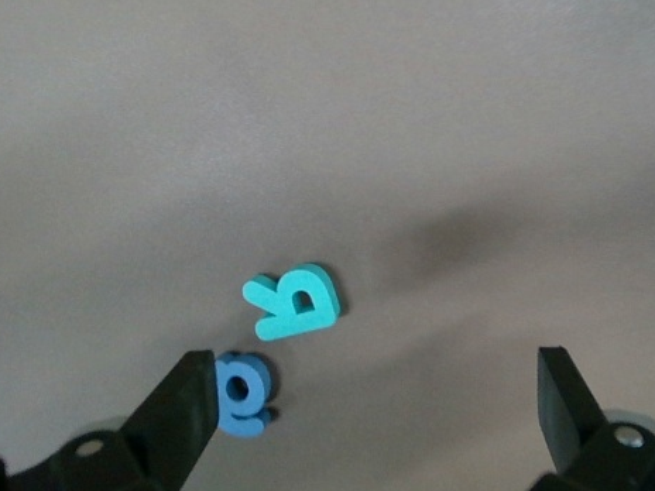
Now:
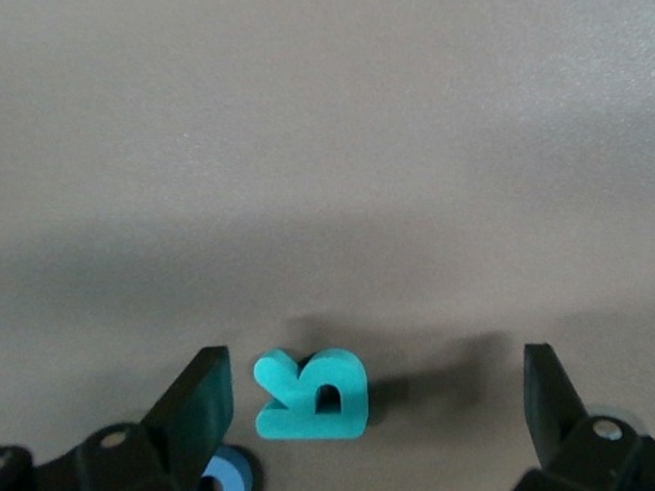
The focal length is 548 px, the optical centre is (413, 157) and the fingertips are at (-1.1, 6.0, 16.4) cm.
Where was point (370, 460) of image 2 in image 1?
[350, 338]
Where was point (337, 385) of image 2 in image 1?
[307, 290]
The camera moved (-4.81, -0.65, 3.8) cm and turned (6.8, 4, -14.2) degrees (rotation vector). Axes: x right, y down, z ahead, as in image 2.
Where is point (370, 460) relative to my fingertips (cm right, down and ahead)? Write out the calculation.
Match in image 1: (350, 338)
Lens distortion: small
Without the rotation = (350, 338) rotated by (-6.8, -4, 14.2) degrees = (254, 388)
Shift in x = 254 − 370 = -116 px
Pixels from centre = 254 − 413 = -159 px
Depth = (focal length × move right − pixels from centre × move ahead) / shift = (548 × (-4.81) − (-159) × 3.8) / (-116) = (-2635.88 − (-604.2)) / (-116) = -2031.68 / (-116) = 17.5 cm
Right of the camera = (x − centre x) × depth / focal length = (370 − 413) × 17.5 / 548 = -1.4 cm
Down from the camera = (y − centre y) × depth / focal length = (460 − 157) × 17.5 / 548 = 9.7 cm
From the fingertips = (right, down, depth) − fingertips = (-1.4, 9.7, 17.5) − (-1.1, 6.0, 16.4) = (-0.3, 3.7, 1.1) cm
Is that point where the fingertips would close? no
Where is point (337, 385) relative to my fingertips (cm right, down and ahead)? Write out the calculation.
Match in image 1: (307, 290)
Lens distortion: small
Without the rotation = (307, 290) rotated by (-6.8, -4, 14.2) degrees = (223, 327)
Shift in x = 223 − 337 = -114 px
Pixels from centre = 223 − 413 = -190 px
Depth = (focal length × move right − pixels from centre × move ahead) / shift = (548 × (-4.81) − (-190) × 3.8) / (-114) = (-2635.88 − (-722)) / (-114) = -1913.88 / (-114) = 16.8 cm
Right of the camera = (x − centre x) × depth / focal length = (337 − 413) × 16.8 / 548 = -2.3 cm
Down from the camera = (y − centre y) × depth / focal length = (385 − 157) × 16.8 / 548 = 7.0 cm
From the fingertips = (right, down, depth) − fingertips = (-2.3, 7.0, 16.8) − (-1.1, 6.0, 16.4) = (-1.2, 1.0, 0.4) cm
Is that point where the fingertips would close? maybe
